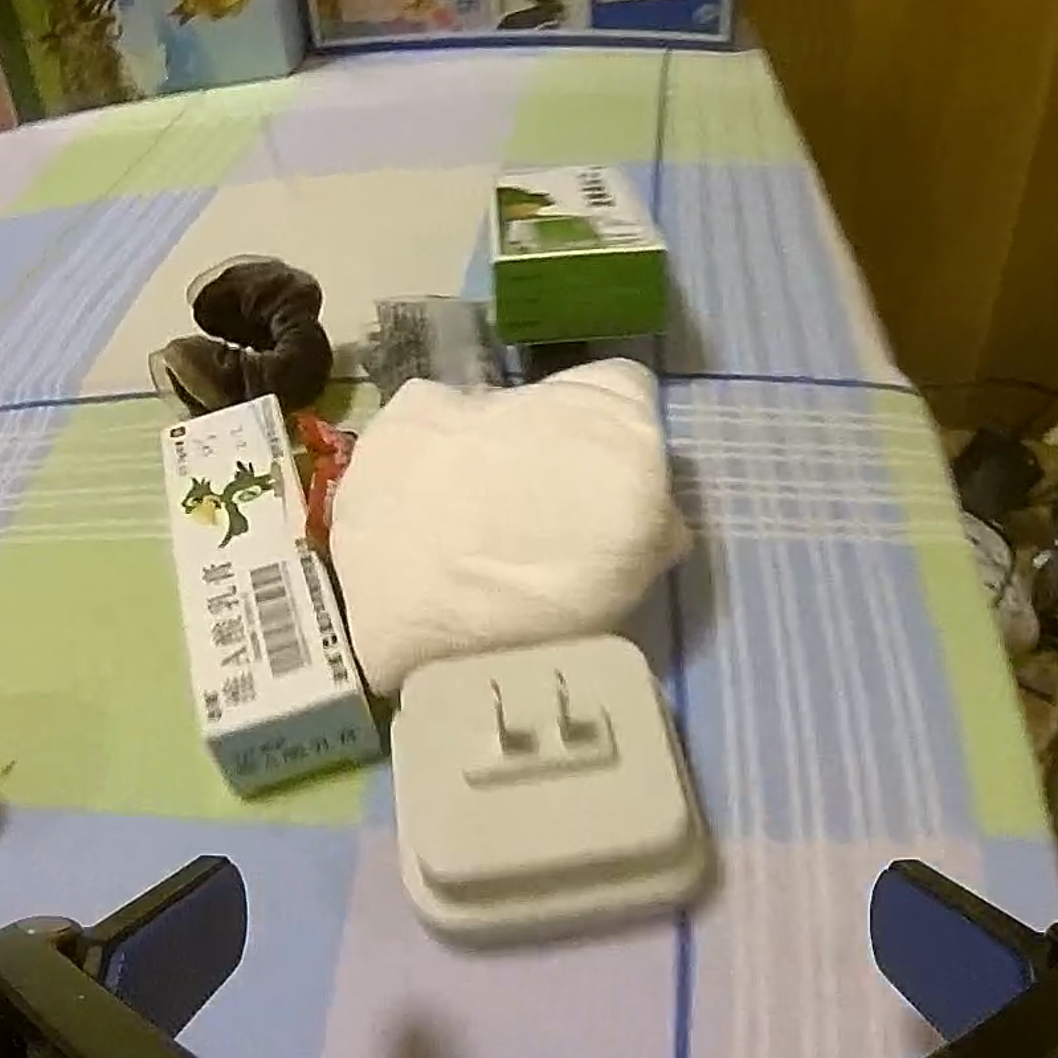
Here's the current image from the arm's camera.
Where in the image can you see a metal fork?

There isn't a metal fork in this view.

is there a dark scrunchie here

yes

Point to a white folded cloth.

(514,515)

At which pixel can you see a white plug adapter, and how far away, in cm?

(546,796), 20 cm

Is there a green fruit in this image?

no

